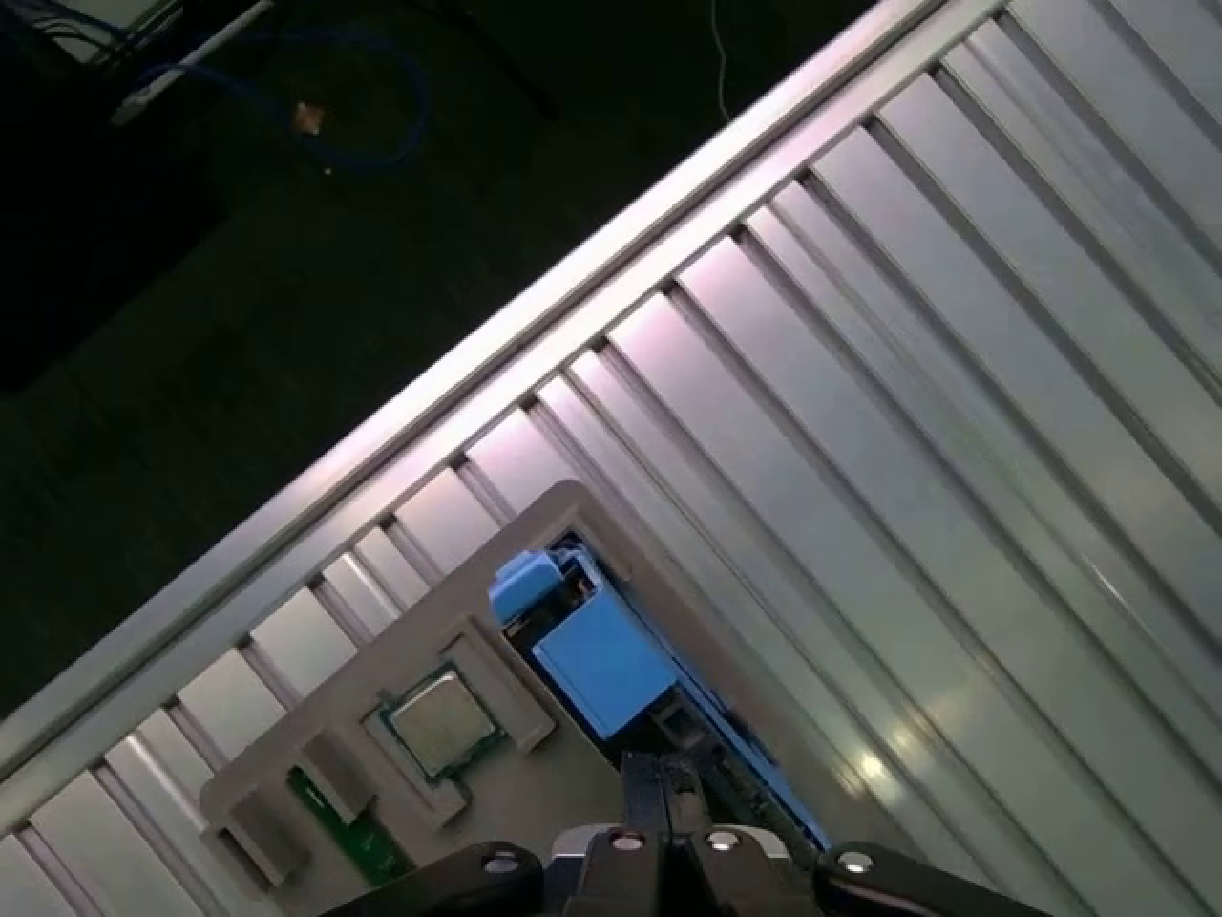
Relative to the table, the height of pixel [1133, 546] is 0.000 m.
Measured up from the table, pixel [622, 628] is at 0.157 m.
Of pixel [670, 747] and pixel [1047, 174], pixel [1047, 174] is lower.
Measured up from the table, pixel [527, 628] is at 0.152 m.
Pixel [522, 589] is 0.161 m above the table.
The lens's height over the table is 0.324 m.
